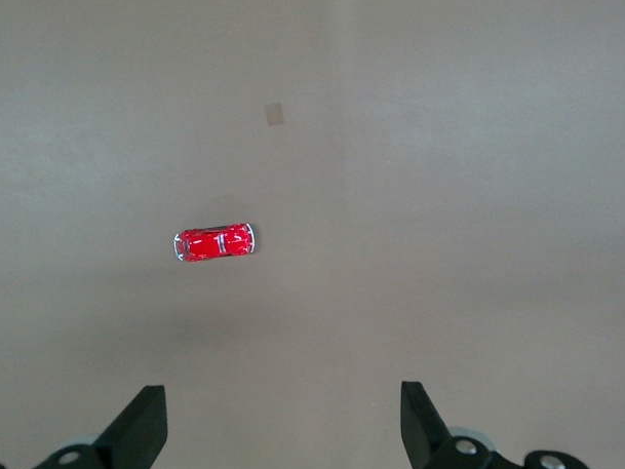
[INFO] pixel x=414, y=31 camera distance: 551 mm
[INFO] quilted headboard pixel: Not in this picture
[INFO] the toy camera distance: 568 mm
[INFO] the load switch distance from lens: Not in view
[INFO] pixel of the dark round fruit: No dark round fruit in view
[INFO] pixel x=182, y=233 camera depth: 587 mm
